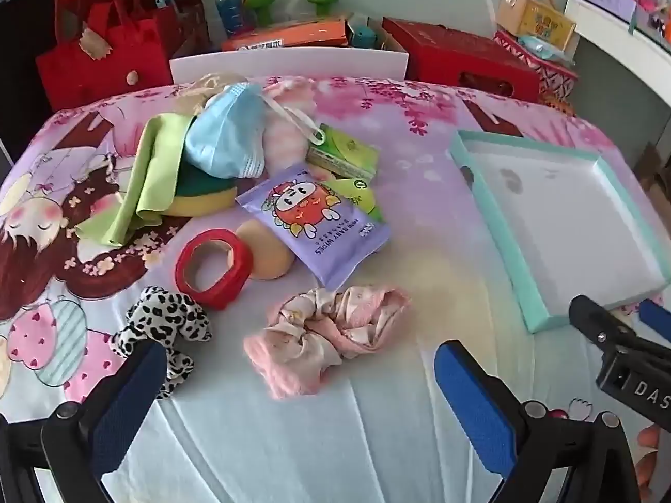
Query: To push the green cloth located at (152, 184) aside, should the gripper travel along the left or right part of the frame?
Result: Left
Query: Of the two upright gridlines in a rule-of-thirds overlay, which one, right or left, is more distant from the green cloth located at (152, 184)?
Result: Right
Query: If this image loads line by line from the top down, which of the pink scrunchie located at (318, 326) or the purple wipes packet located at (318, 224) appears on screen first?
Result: The purple wipes packet
